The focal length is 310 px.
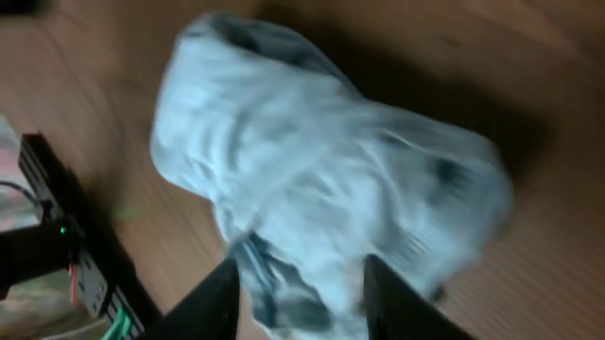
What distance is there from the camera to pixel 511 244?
15.8 cm

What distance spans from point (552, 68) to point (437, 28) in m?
0.058

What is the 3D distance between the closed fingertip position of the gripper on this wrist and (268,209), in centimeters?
8.8

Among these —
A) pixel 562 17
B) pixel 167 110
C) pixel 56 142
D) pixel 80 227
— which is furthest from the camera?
pixel 56 142

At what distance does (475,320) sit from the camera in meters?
0.170

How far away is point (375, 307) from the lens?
0.258 ft

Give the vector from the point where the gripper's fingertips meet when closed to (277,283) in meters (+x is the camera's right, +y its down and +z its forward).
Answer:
(-0.014, 0.039, 0.100)

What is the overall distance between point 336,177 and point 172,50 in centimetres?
22.2

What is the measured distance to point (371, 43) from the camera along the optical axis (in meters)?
0.187

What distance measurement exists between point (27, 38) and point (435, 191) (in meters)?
0.606

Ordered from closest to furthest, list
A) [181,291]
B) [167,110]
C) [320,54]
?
[320,54] < [167,110] < [181,291]

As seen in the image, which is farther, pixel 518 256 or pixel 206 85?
pixel 206 85

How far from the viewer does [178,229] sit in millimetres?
307

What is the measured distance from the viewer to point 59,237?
37.6 centimetres

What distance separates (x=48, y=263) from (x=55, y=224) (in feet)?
0.156

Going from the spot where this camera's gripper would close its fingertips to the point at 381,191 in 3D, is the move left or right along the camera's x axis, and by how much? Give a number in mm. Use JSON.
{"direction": "right", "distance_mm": 44}

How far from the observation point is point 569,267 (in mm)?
146

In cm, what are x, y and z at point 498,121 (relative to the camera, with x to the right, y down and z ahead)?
(10.2, -2.4, 15.6)

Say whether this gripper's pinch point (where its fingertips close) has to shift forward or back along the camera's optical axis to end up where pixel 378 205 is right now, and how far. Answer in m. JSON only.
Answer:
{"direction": "forward", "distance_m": 0.072}

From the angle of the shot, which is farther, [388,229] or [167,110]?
[167,110]

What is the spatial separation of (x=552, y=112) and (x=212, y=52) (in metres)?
0.189

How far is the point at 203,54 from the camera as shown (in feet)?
0.651

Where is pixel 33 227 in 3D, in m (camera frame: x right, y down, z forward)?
(-0.331, 0.073, 0.377)

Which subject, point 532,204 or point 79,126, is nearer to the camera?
point 532,204

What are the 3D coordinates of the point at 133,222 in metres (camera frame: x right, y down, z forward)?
(-0.190, 0.062, 0.350)

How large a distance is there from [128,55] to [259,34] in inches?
8.00

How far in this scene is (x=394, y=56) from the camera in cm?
18.1
